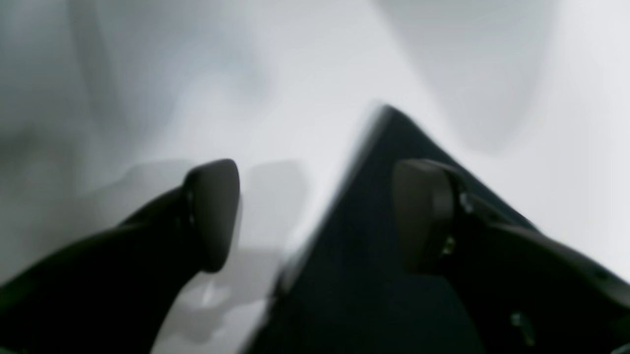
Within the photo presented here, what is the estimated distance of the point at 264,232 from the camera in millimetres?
163

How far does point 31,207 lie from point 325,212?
156 mm

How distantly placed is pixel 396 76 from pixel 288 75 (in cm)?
7.9

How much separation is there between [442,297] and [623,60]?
30.1 centimetres

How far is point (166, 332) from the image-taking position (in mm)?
148

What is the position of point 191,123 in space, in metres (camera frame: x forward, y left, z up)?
(0.156, 0.075, 0.033)

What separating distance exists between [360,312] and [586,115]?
271mm

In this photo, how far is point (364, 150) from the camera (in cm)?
18.3

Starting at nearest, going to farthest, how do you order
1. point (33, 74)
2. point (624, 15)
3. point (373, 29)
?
point (33, 74)
point (373, 29)
point (624, 15)

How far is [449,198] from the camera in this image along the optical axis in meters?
0.075

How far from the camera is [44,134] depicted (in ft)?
0.445

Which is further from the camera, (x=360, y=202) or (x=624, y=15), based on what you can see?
(x=624, y=15)

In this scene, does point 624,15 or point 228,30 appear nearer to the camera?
point 228,30

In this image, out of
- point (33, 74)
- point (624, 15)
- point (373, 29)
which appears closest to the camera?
point (33, 74)

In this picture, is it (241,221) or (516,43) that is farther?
(516,43)

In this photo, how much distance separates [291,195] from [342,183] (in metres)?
0.035

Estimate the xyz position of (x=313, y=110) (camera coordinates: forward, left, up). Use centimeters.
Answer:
(17.5, 0.5, 4.5)

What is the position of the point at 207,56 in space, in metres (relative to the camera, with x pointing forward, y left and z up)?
(0.160, 0.067, 0.074)

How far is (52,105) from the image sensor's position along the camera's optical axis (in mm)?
137

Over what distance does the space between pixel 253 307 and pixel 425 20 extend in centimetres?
23.5

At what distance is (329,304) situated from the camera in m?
0.173

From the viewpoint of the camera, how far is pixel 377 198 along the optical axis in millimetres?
184

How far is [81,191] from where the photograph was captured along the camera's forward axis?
13.9cm
